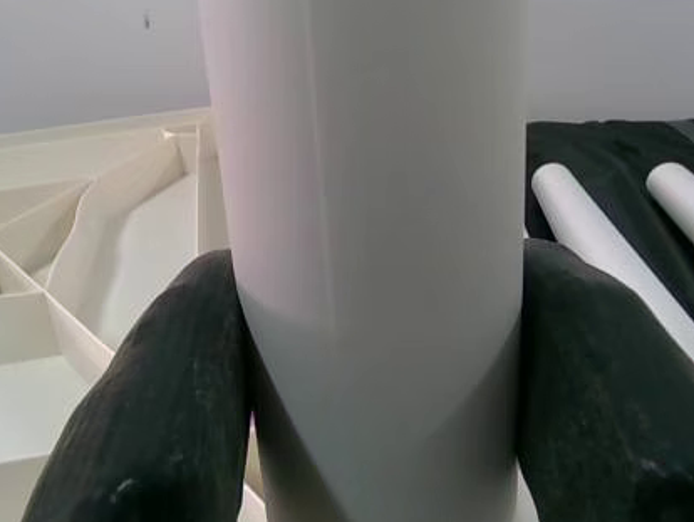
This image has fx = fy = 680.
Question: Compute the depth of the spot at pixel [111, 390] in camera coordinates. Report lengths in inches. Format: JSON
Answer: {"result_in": 2.5}

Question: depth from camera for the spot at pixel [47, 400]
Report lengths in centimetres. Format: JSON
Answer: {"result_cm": 28.3}

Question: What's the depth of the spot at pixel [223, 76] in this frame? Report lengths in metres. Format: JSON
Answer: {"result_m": 0.068}

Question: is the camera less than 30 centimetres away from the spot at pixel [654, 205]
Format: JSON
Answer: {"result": false}

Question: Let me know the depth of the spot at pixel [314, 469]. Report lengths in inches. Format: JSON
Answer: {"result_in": 3.1}

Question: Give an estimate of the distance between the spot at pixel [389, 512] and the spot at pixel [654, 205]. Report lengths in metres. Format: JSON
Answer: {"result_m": 0.407}

